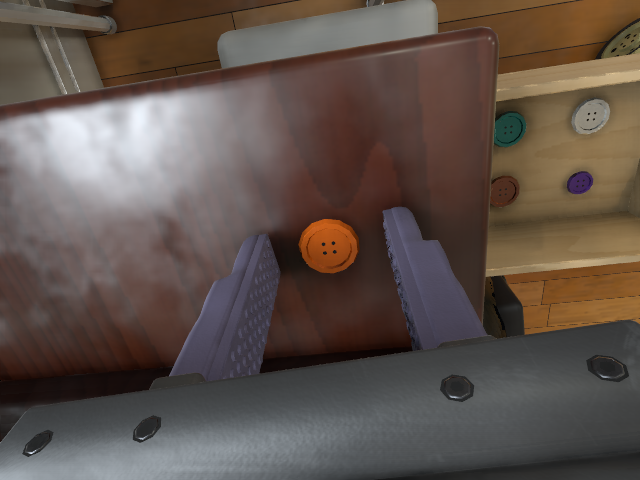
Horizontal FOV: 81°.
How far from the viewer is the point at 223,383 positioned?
6.7cm

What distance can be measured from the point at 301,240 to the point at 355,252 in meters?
0.022

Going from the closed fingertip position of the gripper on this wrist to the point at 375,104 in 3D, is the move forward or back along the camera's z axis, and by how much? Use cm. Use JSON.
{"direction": "back", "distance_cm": 2.4}

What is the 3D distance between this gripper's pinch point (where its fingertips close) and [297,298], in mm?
31

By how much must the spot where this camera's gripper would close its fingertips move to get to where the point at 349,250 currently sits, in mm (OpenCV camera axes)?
(8, 3, -2)

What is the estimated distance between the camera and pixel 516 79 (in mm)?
222

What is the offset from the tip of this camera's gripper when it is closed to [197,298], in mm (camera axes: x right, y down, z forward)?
(-59, 25, 15)

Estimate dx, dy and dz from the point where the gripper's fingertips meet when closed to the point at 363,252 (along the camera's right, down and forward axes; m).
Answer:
(0.014, 0.004, 0.002)

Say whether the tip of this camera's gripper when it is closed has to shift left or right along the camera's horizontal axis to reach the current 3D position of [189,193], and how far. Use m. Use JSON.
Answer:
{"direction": "left", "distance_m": 0.054}

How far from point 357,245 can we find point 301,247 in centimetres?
2.2

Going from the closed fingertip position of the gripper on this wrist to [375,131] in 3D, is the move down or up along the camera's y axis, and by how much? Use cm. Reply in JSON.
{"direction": "up", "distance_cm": 3.9}

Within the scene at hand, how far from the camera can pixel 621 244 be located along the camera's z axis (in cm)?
25.1

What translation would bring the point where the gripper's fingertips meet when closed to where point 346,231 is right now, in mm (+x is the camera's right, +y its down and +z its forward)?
(7, -4, -7)

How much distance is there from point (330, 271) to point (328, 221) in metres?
0.022

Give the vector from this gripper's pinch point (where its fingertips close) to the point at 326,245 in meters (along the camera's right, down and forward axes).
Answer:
(-0.001, 0.001, -0.002)

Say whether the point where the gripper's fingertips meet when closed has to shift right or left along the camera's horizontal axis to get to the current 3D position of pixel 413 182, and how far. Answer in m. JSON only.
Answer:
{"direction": "right", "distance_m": 0.031}

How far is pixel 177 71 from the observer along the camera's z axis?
0.829m

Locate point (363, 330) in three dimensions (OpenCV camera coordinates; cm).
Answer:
(2.0, 4.2, 17.3)

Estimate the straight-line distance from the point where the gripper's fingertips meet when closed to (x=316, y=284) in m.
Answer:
0.021

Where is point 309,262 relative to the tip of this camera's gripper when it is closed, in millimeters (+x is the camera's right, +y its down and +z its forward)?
(-8, 8, 0)
